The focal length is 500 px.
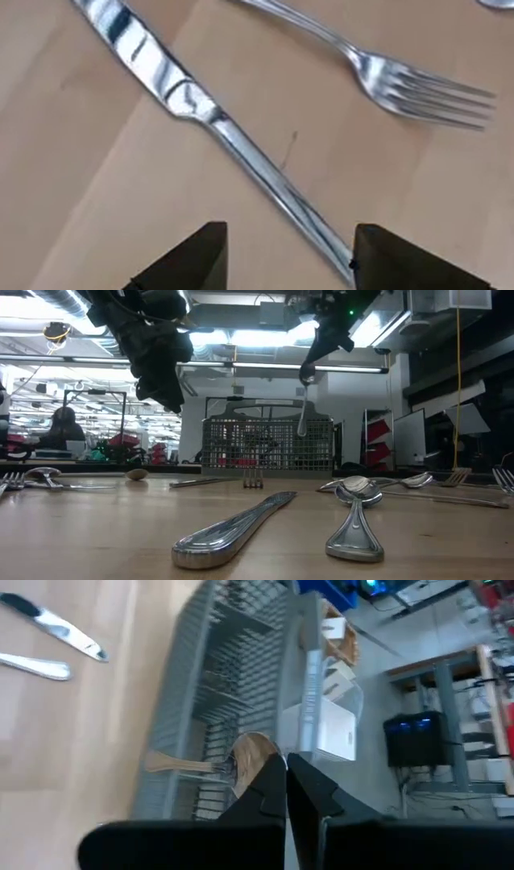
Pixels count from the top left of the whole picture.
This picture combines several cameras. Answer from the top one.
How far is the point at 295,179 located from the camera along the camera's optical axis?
24.2cm

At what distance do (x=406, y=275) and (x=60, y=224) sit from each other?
16.7 cm

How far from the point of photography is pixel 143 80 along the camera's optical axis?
229mm

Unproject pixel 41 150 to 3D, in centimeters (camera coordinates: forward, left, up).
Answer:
(21.1, 9.4, -0.2)

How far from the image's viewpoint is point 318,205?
0.794ft

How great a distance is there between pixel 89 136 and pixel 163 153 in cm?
3.3

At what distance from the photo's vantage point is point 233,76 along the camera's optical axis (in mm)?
245

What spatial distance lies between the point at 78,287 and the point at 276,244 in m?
0.090

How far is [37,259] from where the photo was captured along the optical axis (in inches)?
7.89

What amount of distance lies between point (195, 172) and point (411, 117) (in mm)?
119

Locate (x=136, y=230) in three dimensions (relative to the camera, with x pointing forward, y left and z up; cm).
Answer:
(21.5, 5.3, -3.7)

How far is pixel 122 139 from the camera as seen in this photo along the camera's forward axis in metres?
0.222

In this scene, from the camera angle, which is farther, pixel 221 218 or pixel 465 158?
pixel 465 158

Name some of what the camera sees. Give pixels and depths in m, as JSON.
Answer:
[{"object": "glossy knife", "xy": [181, 100], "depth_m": 0.231}]

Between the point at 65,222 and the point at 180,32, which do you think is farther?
the point at 180,32

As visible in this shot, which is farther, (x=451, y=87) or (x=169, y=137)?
(x=451, y=87)

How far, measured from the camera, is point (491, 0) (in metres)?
0.301

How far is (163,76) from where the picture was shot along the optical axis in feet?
0.760
